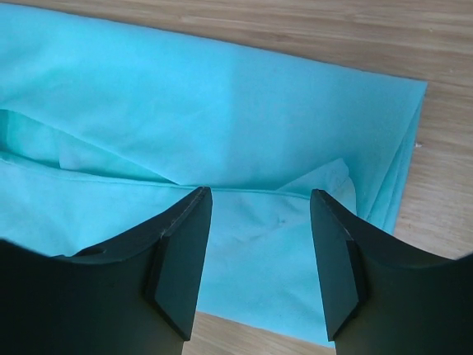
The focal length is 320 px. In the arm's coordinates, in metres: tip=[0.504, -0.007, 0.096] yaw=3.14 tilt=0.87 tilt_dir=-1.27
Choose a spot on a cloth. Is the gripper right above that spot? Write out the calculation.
Cloth: at (124, 115)
Where the gripper would land: (293, 179)
Offset right in the picture ≈ -0.146 m
Offset up in the picture ≈ 0.045 m
Picture right, in the arm's axes = (cos(yaw), sin(yaw)) = (cos(3.14), sin(3.14)) = (-1.000, 0.002)
Picture up, in the arm's axes = (-sin(yaw), cos(yaw)) = (-0.002, -1.000)
Move = offset right · picture right + offset up · picture up = -0.146 · (-1.000, 0.002) + 0.045 · (-0.002, -1.000) = (0.146, -0.045) m
New position = tip + move = (0.504, -0.007) + (0.146, -0.045) = (0.650, -0.052) m
Distance to move = √(0.146² + (-0.045)²) = 0.153 m
Lined up (within 0.02 m)? 0.153 ≥ 0.02, so no
